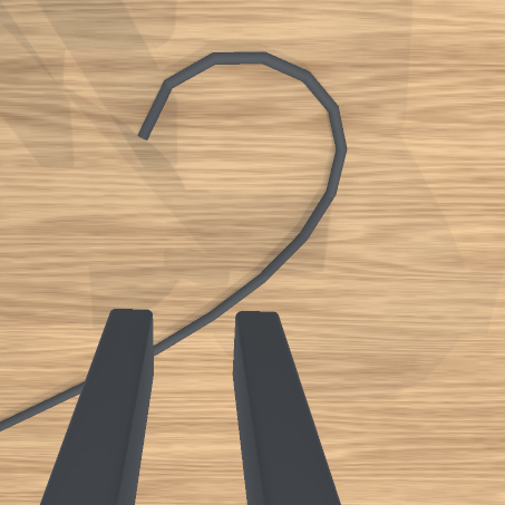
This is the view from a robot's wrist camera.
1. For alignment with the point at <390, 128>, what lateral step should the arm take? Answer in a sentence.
Measured sideways from the fingers, the position of the point at <390, 128> is 64 mm to the right.
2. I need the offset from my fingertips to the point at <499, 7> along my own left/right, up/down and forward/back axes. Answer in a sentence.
The arm brings its fingertips to the point at <499, 7> by translating the gripper 91 mm to the right, 84 mm up and 53 mm forward.
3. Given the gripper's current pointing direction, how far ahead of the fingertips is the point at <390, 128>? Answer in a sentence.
The fingertips would draw even with the point at <390, 128> after a forward move of 52 mm.
